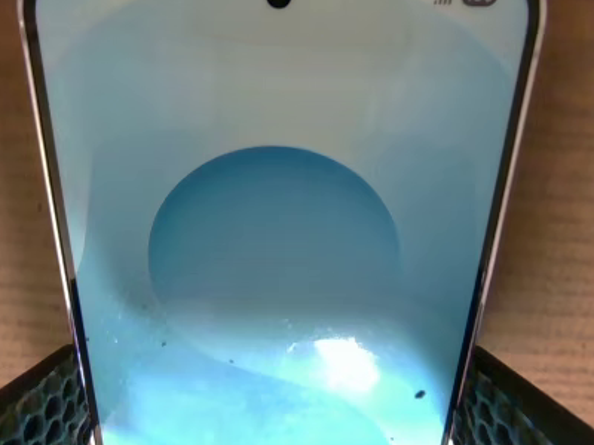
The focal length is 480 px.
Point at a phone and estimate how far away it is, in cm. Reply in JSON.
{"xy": [279, 86], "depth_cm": 7.1}
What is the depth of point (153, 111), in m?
0.073
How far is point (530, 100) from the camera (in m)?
0.076
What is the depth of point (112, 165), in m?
0.076
